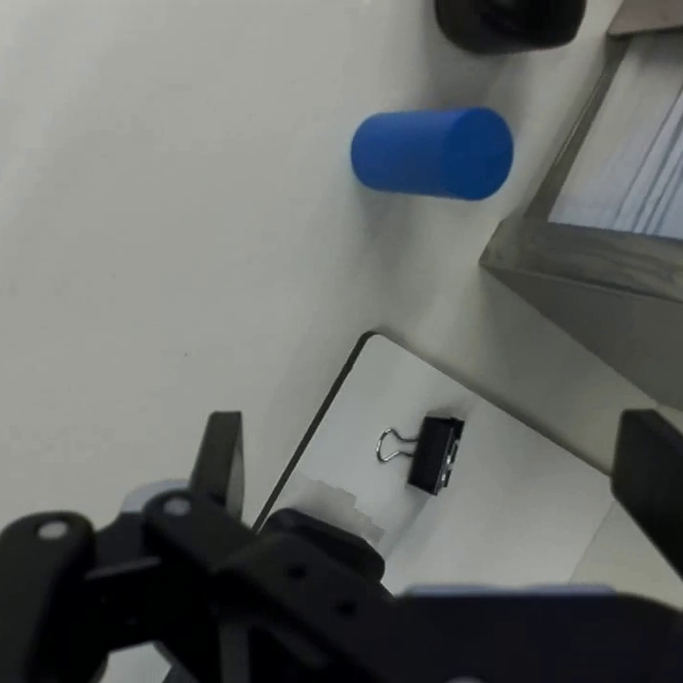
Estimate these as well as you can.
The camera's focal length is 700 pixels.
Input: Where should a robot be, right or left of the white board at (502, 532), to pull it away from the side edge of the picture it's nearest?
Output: Left.
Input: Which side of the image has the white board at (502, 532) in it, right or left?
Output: Right.
